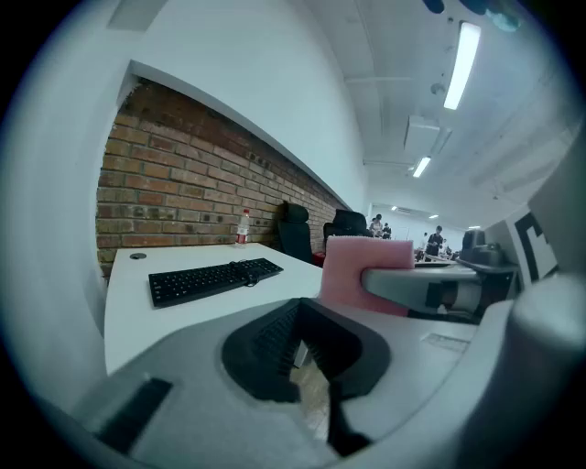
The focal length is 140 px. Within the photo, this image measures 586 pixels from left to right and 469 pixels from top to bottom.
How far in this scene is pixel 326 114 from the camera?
111.9 centimetres

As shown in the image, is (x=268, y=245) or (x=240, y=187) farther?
(x=268, y=245)

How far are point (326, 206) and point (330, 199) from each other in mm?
147

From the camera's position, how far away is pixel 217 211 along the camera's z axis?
0.690m

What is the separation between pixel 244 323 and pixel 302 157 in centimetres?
111.3

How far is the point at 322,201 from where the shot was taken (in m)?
1.817

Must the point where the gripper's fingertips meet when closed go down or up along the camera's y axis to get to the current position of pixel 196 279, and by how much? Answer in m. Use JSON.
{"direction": "down", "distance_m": 0.077}

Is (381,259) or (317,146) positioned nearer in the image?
(381,259)

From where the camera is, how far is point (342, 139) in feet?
5.335

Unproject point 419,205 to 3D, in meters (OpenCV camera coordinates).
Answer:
(3.638, -0.792, 3.255)

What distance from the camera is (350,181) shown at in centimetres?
228.1

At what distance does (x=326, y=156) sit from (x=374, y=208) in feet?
12.425

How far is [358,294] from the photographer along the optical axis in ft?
0.431

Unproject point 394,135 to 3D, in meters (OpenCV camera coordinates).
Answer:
(1.931, -1.929, 2.062)

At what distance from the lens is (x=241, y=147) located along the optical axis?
70.3cm

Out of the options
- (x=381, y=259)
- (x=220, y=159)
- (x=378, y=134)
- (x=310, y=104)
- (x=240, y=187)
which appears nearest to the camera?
(x=381, y=259)

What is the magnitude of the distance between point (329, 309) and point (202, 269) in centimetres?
43.2

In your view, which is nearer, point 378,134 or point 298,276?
point 298,276

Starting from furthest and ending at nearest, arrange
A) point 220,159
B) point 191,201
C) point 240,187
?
point 240,187, point 220,159, point 191,201

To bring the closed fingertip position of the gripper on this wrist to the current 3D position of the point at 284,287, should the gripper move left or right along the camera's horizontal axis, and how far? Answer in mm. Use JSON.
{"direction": "left", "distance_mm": 49}

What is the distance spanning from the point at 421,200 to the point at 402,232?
46.12 inches

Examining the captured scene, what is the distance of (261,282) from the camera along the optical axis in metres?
0.451

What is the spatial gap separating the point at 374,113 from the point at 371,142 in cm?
94.2

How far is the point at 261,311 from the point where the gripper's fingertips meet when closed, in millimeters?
40

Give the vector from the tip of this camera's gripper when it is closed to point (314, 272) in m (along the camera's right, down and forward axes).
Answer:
(0.078, 0.138, 0.532)

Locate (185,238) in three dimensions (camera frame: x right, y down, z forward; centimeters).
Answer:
(-54.1, 3.0, 57.0)

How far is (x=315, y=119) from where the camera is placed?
39.05 inches
